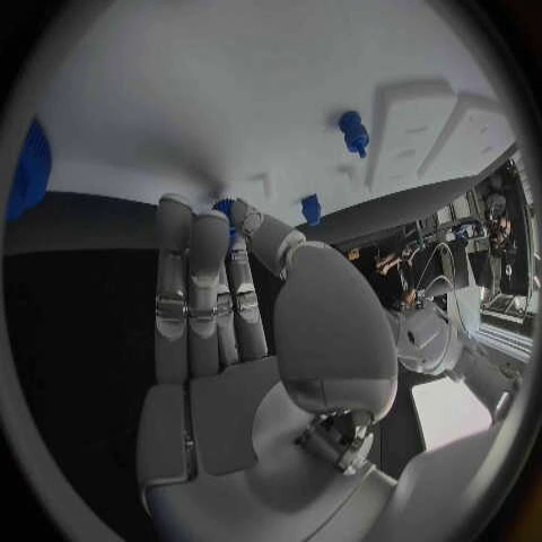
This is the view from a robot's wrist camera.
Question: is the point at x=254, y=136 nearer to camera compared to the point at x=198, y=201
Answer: yes

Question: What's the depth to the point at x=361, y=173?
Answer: 0.118 m

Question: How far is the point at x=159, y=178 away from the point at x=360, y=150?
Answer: 0.123 m

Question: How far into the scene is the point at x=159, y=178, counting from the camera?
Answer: 0.079 m

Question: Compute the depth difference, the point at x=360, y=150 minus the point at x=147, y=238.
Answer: -0.105 m

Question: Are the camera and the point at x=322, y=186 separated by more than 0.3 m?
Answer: no

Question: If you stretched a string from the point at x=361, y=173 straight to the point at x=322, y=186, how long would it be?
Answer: 0.041 m

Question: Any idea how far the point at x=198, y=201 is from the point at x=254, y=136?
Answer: 0.072 m

